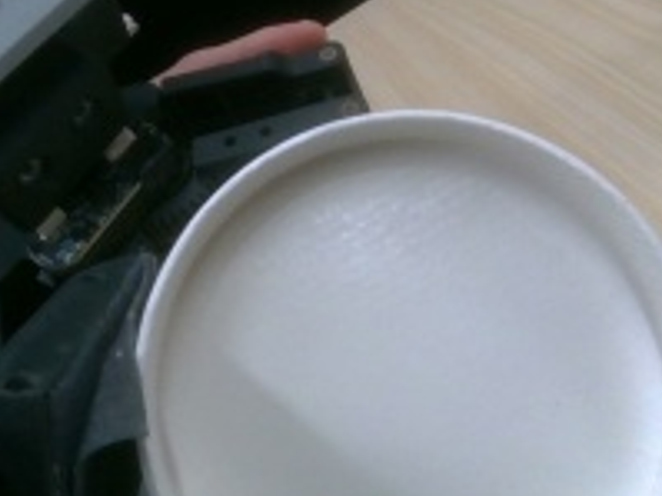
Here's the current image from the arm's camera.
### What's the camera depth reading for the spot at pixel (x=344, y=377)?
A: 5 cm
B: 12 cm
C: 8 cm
C

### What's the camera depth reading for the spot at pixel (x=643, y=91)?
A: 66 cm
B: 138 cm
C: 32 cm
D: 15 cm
C

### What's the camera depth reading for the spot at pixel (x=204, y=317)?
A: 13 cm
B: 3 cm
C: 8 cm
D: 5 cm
C

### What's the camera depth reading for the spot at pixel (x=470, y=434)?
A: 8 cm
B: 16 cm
A

